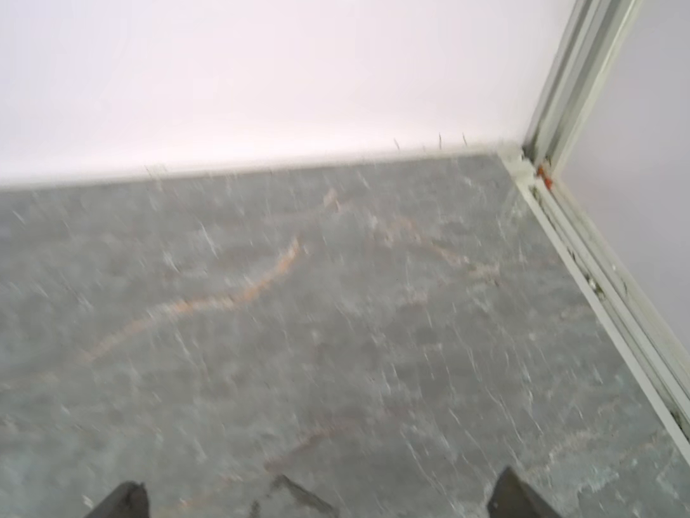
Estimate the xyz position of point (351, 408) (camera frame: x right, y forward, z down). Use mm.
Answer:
(4, 271, 89)

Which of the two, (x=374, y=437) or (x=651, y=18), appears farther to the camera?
(x=651, y=18)

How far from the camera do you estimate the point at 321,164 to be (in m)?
0.43

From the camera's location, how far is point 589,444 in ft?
0.87

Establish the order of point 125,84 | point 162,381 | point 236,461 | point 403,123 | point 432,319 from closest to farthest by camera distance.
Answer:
point 236,461 < point 162,381 < point 432,319 < point 125,84 < point 403,123

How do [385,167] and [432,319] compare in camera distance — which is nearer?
[432,319]

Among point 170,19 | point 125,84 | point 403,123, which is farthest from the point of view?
point 403,123

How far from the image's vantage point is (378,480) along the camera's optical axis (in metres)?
0.24

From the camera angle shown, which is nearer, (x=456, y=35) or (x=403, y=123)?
(x=456, y=35)

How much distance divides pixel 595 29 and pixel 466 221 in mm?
197

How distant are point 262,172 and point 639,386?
344 millimetres

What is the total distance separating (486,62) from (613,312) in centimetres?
24.3

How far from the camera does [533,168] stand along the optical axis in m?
0.47

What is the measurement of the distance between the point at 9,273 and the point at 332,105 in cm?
31.7

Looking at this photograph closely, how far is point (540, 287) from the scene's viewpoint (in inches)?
13.35

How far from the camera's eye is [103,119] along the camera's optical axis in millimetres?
398

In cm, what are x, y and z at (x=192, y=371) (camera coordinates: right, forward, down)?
(-10.4, 28.2, 7.1)

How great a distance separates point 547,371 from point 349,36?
30.5 centimetres

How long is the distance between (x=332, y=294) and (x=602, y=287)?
0.716 feet

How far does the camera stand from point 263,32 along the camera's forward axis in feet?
1.22

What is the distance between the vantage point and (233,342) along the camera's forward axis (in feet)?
0.98

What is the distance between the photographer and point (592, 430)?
0.27 meters

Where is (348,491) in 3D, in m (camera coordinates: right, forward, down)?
(0.001, 0.241, 0.123)
